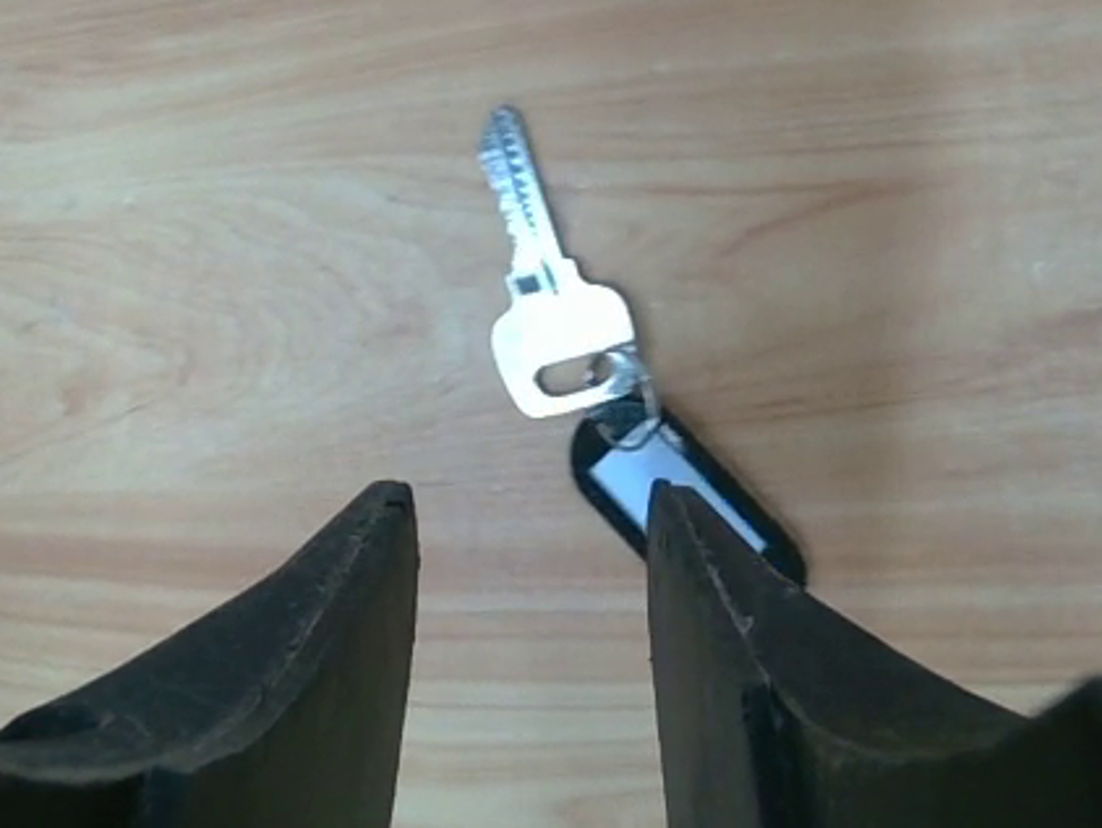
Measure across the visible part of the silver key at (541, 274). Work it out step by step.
Physical span ≈ 5.2 cm
Endpoints: (491, 122), (587, 409)
Span in the image = √((587 − 491)² + (409 − 122)²) = 303 px
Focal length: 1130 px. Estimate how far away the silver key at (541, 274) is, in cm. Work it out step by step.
Distance from the camera = focal length × physical span / span in the image = 1130 × 5.2 / 303 = 19.4 cm
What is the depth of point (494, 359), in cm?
19.9
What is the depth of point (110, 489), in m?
0.23
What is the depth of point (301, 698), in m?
0.08
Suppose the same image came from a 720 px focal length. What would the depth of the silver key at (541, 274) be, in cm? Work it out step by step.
Distance from the camera = focal length × physical span / span in the image = 720 × 5.2 / 303 = 12.4 cm
